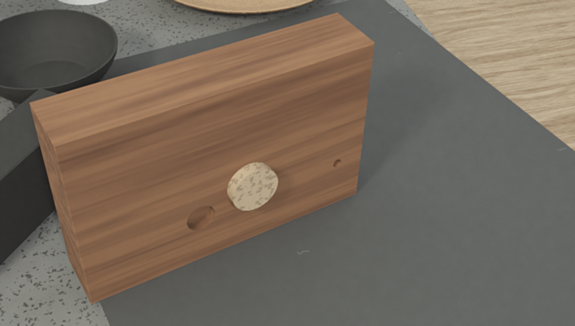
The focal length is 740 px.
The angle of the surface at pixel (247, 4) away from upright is 87 degrees.
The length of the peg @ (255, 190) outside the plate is 0.6cm.
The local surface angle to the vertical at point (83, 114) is 90 degrees.
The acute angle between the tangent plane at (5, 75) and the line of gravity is 46 degrees.
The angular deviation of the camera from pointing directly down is 49 degrees.
